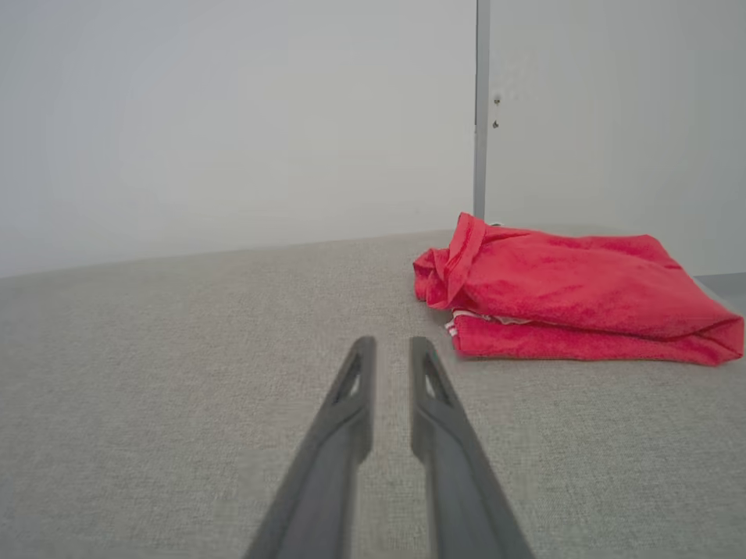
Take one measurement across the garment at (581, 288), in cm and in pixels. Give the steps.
Actual size ≈ 22.7 cm
Opposite edges: (415, 282), (704, 293)
Size in the image = √((704 − 415)² + (293 − 282)²) = 289 px
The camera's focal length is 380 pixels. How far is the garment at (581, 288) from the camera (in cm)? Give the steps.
Distance from the camera = focal length × actual size / size in the image = 380 × 22.7 / 289 = 29.8 cm
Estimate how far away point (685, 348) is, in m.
0.273
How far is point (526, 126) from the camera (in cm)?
69.3
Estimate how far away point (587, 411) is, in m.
0.237
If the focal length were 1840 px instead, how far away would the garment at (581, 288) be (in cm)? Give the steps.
Distance from the camera = focal length × actual size / size in the image = 1840 × 22.7 / 289 = 144.5 cm
